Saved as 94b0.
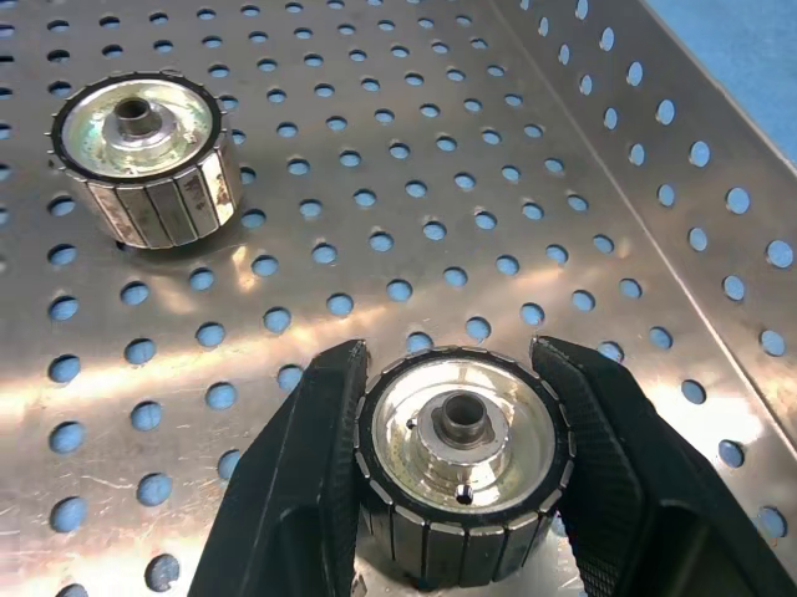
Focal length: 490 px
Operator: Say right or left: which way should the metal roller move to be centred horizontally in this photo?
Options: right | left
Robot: right
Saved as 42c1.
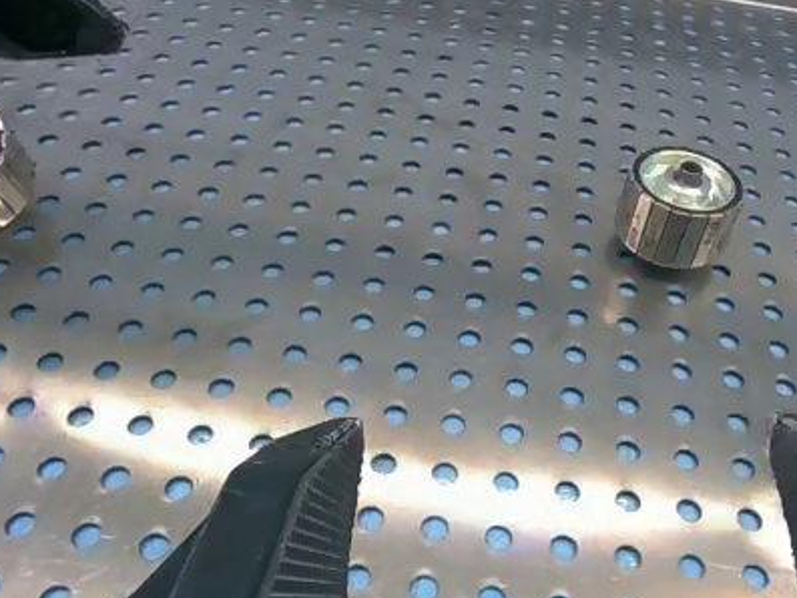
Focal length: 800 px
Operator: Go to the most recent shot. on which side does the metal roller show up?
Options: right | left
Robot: right
